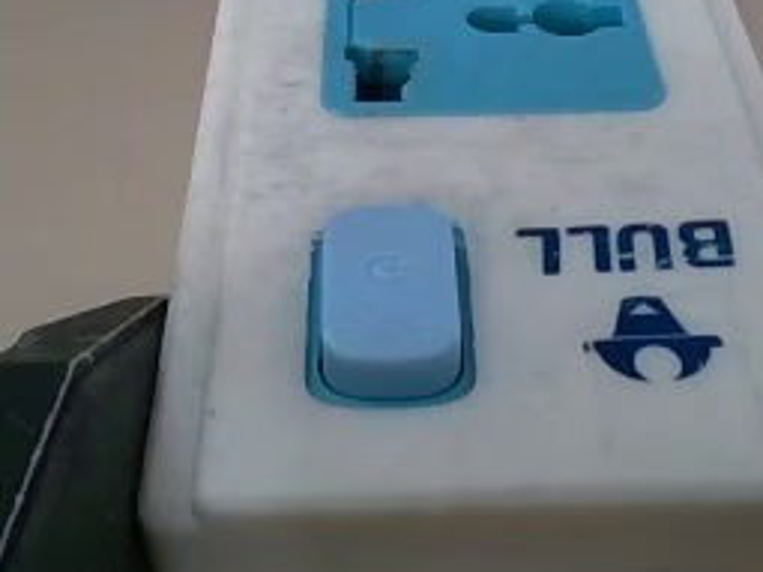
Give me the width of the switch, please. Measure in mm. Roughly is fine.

10 mm

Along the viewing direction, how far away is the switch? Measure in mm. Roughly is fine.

82 mm

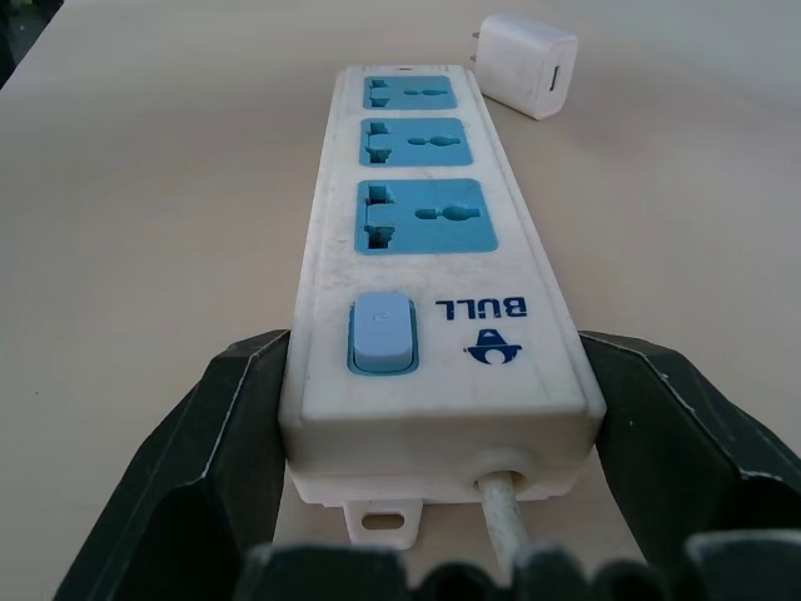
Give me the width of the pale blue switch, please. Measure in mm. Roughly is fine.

10 mm

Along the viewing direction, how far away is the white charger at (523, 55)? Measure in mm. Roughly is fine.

215 mm

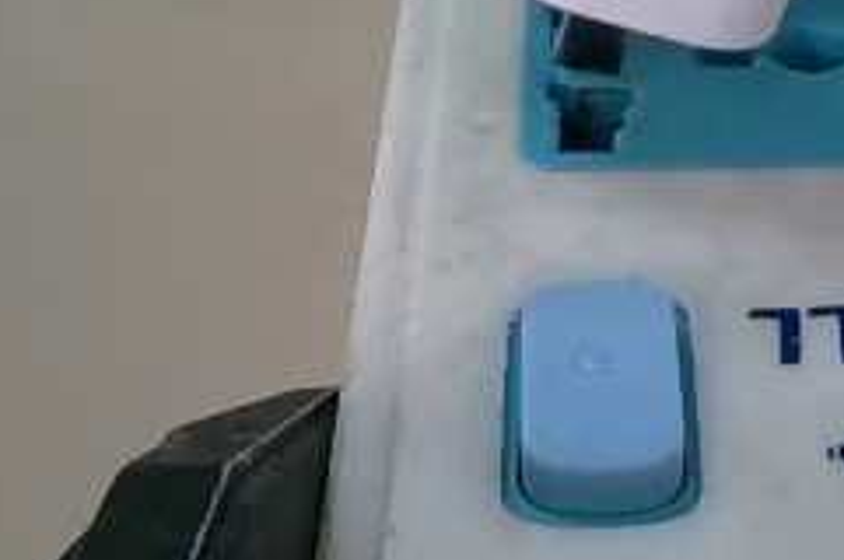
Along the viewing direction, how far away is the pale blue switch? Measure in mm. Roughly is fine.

88 mm

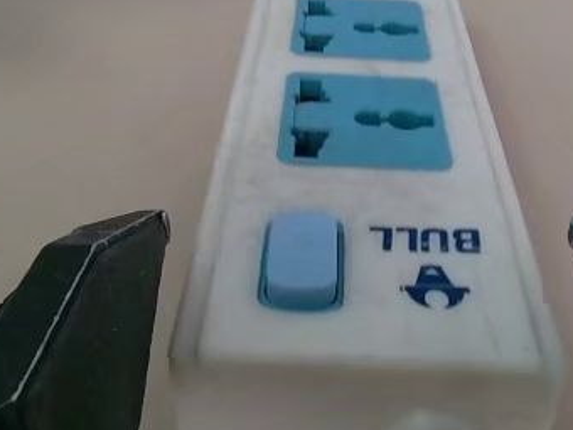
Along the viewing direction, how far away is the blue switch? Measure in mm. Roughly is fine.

99 mm

